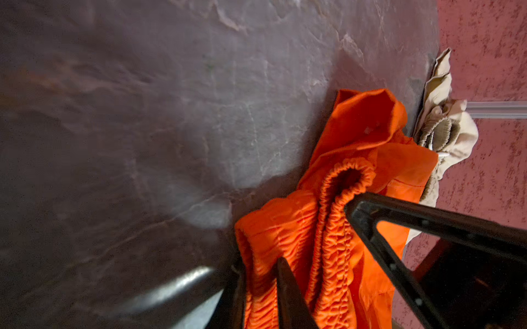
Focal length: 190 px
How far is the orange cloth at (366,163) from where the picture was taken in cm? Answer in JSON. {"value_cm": 9.8}
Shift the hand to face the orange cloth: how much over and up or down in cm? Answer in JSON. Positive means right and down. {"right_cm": 5.7, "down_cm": -4.3}
